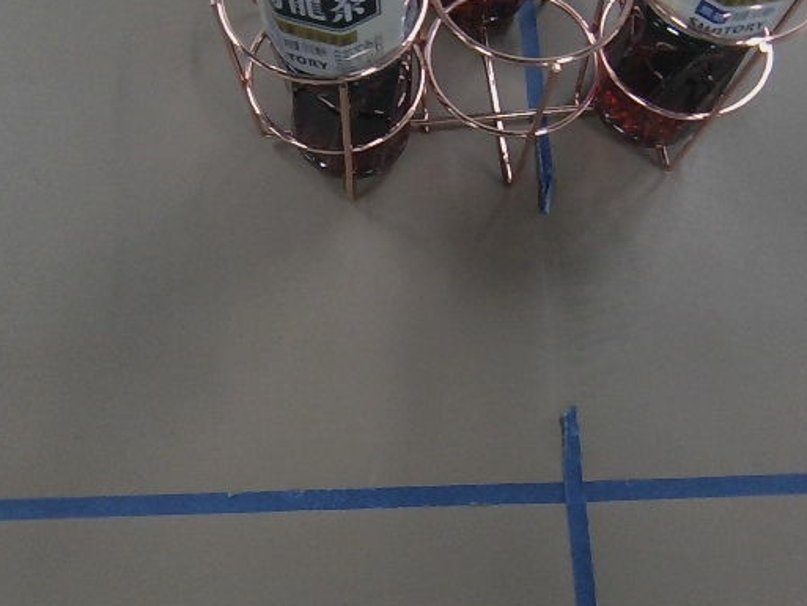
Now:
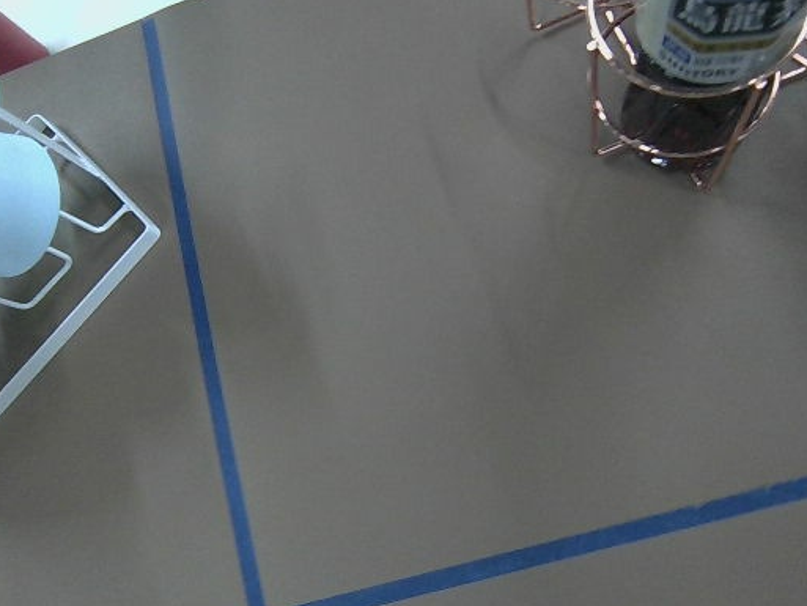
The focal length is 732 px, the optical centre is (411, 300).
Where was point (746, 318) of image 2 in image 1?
[343, 329]
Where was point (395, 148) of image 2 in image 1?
[81, 70]
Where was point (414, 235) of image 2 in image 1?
[65, 159]
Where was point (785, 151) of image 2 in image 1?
[434, 187]
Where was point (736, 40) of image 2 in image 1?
[311, 27]
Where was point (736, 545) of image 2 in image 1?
[252, 541]
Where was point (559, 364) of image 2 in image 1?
[155, 324]
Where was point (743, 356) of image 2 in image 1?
[326, 363]
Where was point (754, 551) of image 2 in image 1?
[266, 550]
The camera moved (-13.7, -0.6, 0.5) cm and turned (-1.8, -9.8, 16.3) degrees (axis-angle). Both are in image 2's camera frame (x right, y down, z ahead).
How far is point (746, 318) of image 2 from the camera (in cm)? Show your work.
Match in image 1: (343, 329)
Lens distortion: small
Corrected for the turn = (343, 329) rotated by (1.8, 9.8, -16.3) degrees = (474, 306)
Parallax in x = 474 - 746 = -272 px
Pixels from centre = 474 - 411 = 63 px
Depth = (focal length * move right - pixels from centre * move ahead) / parallax = (732 * (-13.7) - 63 * 0.5) / (-272) = (-10028.4 - 31.5) / (-272) = -10059.9 / (-272) = 37.0 cm
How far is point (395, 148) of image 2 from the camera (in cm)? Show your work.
Match in image 1: (81, 70)
Lens distortion: small
Corrected for the turn = (81, 70) rotated by (1.8, 9.8, -16.3) degrees = (169, 140)
Parallax in x = 169 - 395 = -226 px
Pixels from centre = 169 - 411 = -242 px
Depth = (focal length * move right - pixels from centre * move ahead) / parallax = (732 * (-13.7) - (-242) * 0.5) / (-226) = (-10028.4 - (-121)) / (-226) = -9907.4 / (-226) = 43.8 cm
